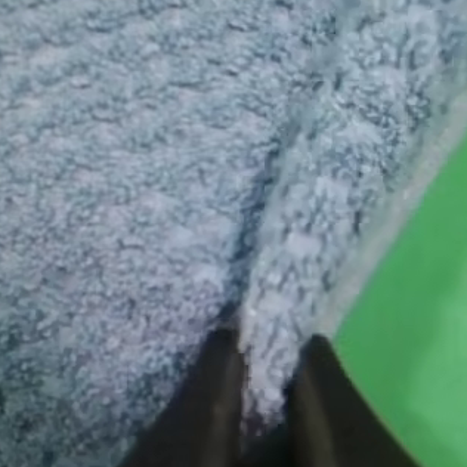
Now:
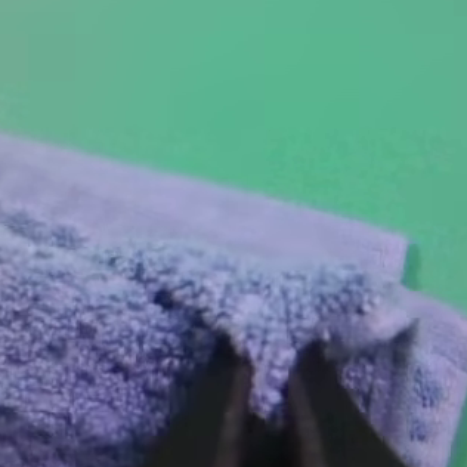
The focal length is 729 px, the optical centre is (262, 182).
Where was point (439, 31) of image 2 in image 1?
out of view
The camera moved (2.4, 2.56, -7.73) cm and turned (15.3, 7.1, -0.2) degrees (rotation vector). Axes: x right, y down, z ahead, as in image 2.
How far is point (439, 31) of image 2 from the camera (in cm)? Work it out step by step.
Match in image 1: out of view, so can't triangulate
Depth by eye: about 21.6 cm
